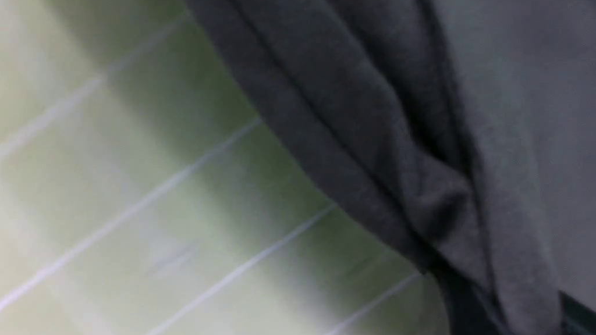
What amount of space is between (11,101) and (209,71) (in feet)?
0.25

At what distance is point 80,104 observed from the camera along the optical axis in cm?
20.2

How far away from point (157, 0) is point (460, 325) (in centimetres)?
16.0

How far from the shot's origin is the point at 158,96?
20.5cm

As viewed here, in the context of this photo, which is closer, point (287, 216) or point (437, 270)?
point (437, 270)

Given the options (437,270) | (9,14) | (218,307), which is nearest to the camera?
(437,270)

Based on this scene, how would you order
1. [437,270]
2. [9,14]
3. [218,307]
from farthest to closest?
[218,307] → [9,14] → [437,270]

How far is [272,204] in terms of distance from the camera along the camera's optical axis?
0.718ft

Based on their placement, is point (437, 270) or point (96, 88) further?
point (96, 88)

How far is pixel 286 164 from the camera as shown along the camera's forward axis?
214 millimetres

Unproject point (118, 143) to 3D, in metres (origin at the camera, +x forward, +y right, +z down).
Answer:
(0.207, -0.071, -0.009)

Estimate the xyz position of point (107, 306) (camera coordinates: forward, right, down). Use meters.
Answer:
(0.218, -0.079, 0.058)

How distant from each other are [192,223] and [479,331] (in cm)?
15.0

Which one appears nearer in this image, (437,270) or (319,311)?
(437,270)

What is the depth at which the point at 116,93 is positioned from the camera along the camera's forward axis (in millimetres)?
203

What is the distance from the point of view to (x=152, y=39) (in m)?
0.20

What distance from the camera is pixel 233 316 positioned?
0.23m

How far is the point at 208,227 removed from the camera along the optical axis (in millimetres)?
219

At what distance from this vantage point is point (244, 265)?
224mm

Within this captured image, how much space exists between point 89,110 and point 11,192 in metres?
0.04

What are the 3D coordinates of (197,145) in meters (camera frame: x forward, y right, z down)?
(0.210, -0.041, -0.009)

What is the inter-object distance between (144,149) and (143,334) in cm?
7.9

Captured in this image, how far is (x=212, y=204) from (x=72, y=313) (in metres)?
0.07
